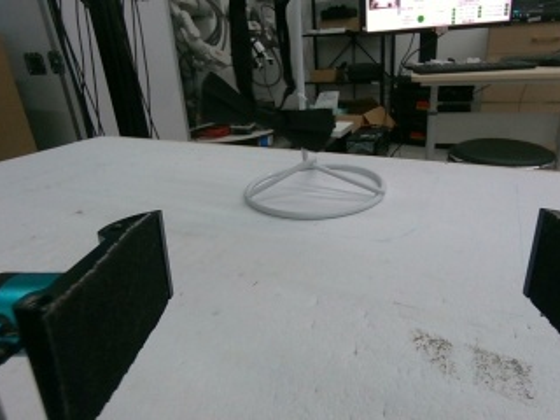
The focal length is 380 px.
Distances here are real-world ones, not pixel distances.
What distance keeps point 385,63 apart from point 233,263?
3169 millimetres

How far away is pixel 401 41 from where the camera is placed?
9.570 feet

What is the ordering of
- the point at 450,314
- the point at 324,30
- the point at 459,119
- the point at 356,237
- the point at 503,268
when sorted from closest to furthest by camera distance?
1. the point at 450,314
2. the point at 503,268
3. the point at 356,237
4. the point at 459,119
5. the point at 324,30

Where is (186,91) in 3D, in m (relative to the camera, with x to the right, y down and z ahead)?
(-0.730, -0.931, 3.044)

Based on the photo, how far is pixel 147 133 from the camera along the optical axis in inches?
59.24

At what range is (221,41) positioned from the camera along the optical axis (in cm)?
281.9

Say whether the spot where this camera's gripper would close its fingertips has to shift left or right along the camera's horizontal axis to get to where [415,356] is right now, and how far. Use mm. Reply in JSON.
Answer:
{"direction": "right", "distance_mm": 46}

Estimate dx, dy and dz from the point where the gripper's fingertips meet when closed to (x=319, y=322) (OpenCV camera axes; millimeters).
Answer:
(4, 53, 88)

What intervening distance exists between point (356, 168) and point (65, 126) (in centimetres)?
212.7

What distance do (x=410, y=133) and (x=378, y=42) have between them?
35.36 inches

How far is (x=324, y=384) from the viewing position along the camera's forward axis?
0.164 m

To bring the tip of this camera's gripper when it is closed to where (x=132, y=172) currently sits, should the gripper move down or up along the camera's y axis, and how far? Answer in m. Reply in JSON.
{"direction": "up", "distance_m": 0.053}

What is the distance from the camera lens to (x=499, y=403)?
0.145 m

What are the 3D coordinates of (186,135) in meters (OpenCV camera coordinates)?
(-0.656, -0.527, 2.739)

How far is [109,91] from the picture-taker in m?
1.400

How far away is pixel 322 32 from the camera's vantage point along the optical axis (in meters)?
3.029

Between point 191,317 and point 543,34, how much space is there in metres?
2.234

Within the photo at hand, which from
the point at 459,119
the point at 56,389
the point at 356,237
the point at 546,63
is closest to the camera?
the point at 56,389

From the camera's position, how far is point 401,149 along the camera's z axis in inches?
101.49

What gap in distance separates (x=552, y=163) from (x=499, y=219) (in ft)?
3.428

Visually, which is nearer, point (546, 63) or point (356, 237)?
point (356, 237)

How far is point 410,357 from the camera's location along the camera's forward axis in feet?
0.563

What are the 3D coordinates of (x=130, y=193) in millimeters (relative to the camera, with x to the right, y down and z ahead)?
(-156, -18, 410)

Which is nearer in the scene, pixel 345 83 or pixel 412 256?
pixel 412 256

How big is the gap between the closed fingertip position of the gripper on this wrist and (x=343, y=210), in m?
0.207

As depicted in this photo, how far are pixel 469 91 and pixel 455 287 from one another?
2215mm
